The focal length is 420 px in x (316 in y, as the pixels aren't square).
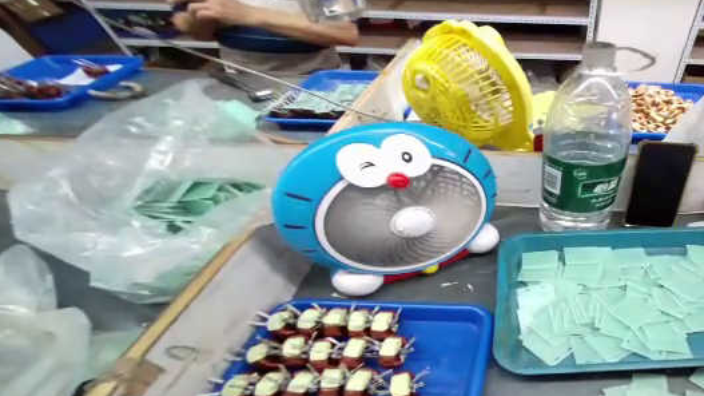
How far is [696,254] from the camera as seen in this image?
0.439m

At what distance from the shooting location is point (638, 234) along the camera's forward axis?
1.612ft

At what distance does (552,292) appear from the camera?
0.455 m

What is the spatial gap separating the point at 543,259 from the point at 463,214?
13.6 cm

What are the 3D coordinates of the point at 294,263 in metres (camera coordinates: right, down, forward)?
(-0.068, 0.112, 0.611)

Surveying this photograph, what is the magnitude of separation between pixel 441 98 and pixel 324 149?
1.007ft

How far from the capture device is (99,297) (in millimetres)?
734

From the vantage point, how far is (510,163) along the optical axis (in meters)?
0.579

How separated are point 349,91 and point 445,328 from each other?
2.453ft

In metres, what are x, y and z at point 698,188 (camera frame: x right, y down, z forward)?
(0.467, -0.033, 0.483)

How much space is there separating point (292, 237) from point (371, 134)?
153mm

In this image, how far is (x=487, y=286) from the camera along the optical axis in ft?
1.669

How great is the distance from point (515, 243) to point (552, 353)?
20.4 cm

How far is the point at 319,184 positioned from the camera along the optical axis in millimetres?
447

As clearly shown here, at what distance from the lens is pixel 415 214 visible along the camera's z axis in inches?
18.67

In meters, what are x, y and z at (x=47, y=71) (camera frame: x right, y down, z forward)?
(-0.659, -0.381, 1.497)

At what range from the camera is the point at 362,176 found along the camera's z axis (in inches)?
17.09
